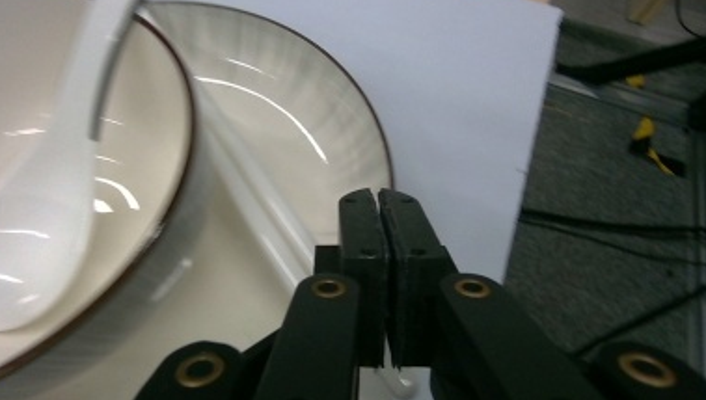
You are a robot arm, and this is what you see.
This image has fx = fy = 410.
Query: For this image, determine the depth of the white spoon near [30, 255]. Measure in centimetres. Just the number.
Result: 12.0
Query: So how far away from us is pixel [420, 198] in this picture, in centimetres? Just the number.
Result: 17.3
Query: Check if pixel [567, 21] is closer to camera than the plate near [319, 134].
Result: No.
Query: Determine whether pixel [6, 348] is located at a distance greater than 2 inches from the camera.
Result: Yes.
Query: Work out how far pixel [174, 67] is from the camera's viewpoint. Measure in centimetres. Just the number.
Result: 10.5
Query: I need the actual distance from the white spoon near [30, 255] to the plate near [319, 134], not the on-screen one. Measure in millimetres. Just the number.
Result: 107
